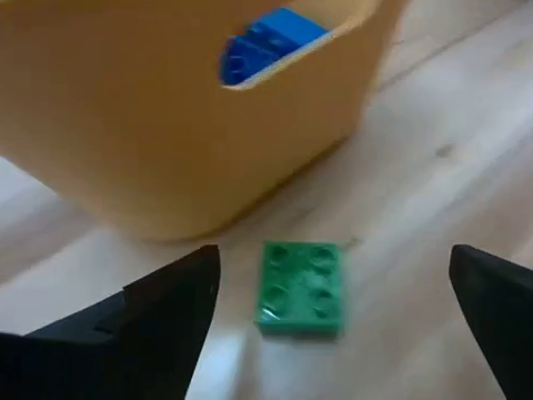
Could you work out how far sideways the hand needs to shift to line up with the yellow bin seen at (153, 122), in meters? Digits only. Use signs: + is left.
0.048
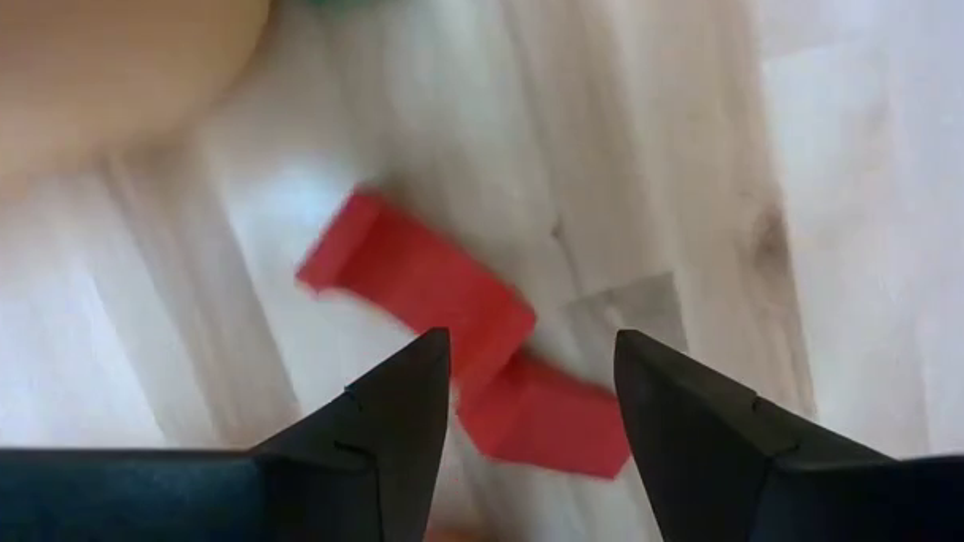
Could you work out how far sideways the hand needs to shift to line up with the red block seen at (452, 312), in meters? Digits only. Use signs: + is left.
0.021
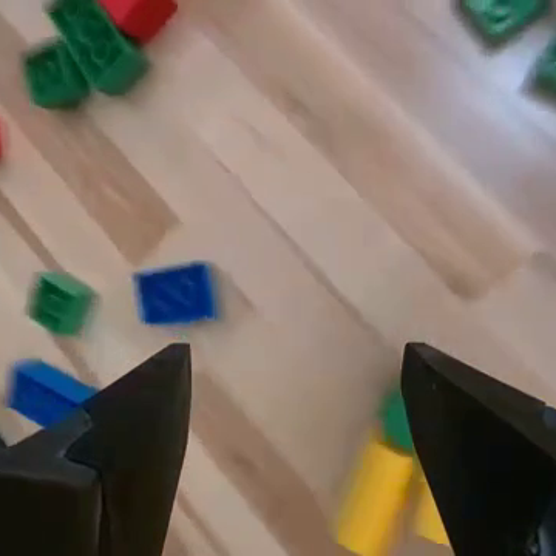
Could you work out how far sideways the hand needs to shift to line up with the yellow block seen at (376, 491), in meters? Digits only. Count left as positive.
-0.054
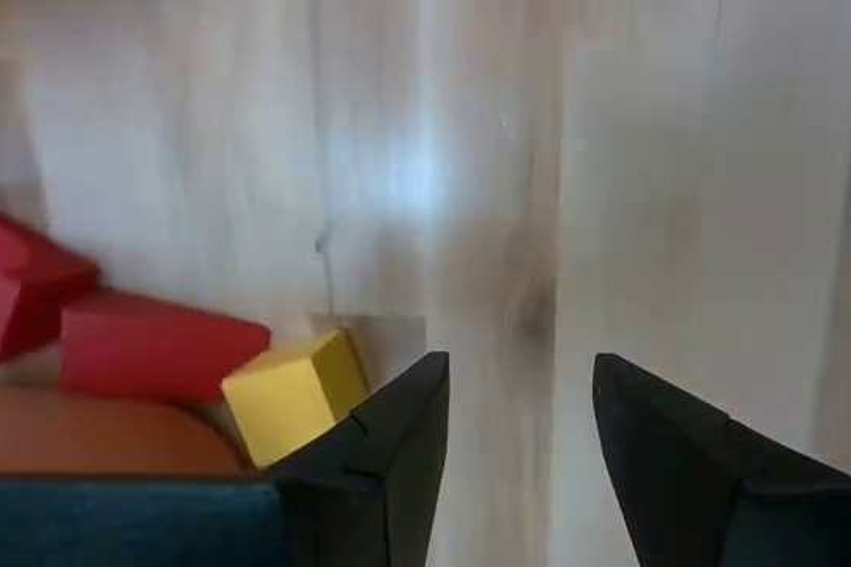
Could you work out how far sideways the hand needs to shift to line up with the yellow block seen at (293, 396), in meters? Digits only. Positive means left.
0.065
